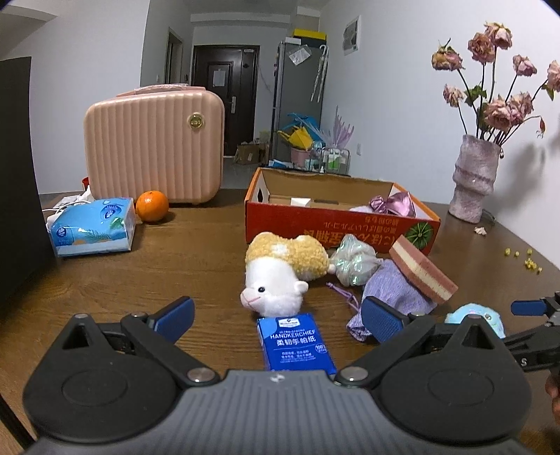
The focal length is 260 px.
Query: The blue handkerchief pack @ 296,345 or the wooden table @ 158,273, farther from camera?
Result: The wooden table
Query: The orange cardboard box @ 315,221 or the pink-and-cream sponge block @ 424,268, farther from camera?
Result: The orange cardboard box
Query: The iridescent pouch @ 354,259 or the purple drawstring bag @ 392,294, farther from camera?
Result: The iridescent pouch
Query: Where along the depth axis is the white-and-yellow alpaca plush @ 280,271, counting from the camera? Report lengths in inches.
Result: 10.6 in
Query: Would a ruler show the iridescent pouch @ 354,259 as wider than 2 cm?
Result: Yes
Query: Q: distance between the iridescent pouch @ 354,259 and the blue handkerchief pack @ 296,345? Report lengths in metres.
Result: 0.138 m
